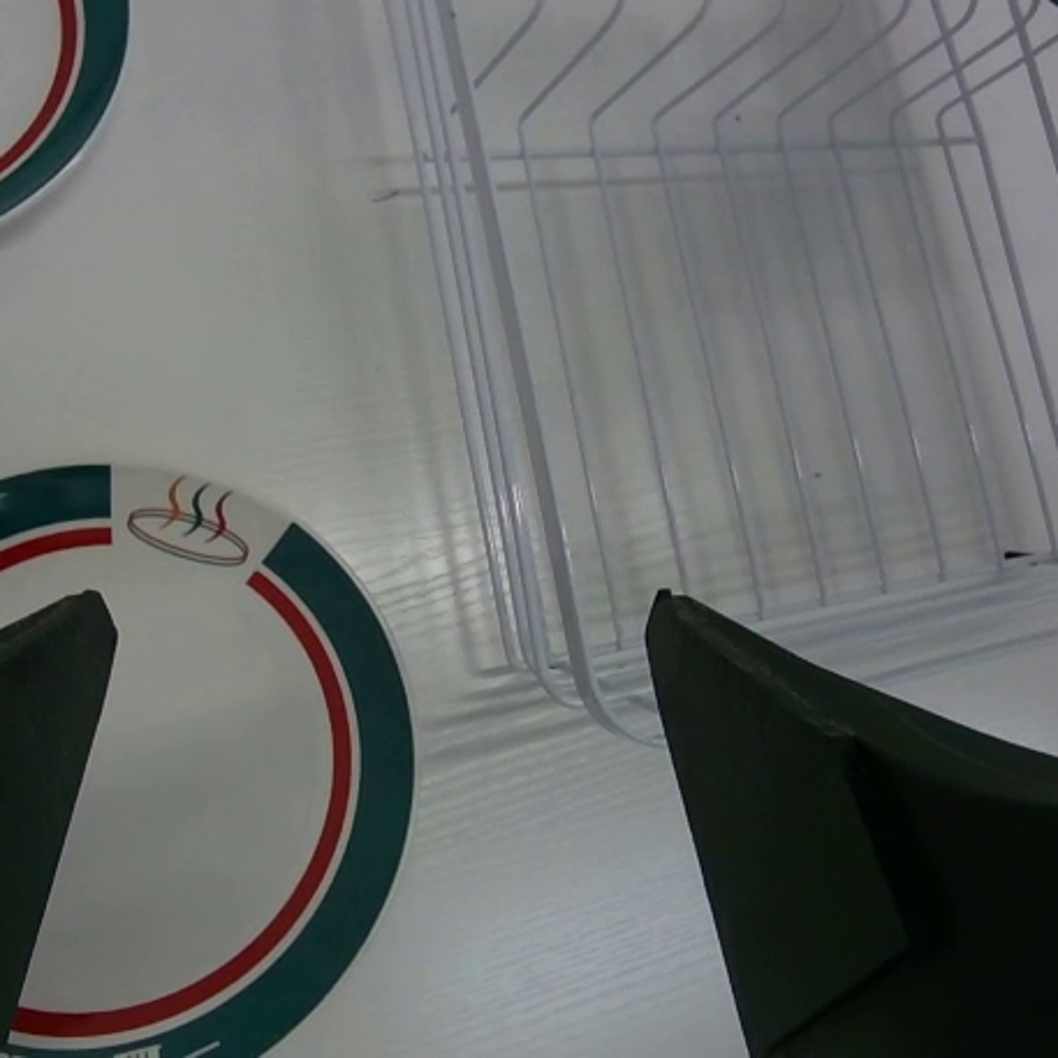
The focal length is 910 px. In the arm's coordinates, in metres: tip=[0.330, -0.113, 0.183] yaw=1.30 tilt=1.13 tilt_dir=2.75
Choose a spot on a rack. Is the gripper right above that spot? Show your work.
Rack: at (785, 218)
Spot straight below the gripper: (273, 674)
Error right in the image ≈ 0.223 m
Error up in the image ≈ 0.201 m
Image right, in the arm's axes = (cos(yaw), sin(yaw)) = (cos(1.30), sin(1.30)) = (0.267, 0.964)
Image up, in the arm's axes = (-sin(yaw), cos(yaw)) = (-0.964, 0.267)
Move = error right · image right + error up · image up = 0.223 · (0.267, 0.964) + 0.201 · (-0.964, 0.267) = (-0.134, 0.269) m
New position = tip + move = (0.330, -0.113) + (-0.134, 0.269) = (0.196, 0.156) m
Distance to move = √((-0.134)² + 0.269²) = 0.301 m
Lined up (within 0.02 m)? 0.301 ≥ 0.02, so no
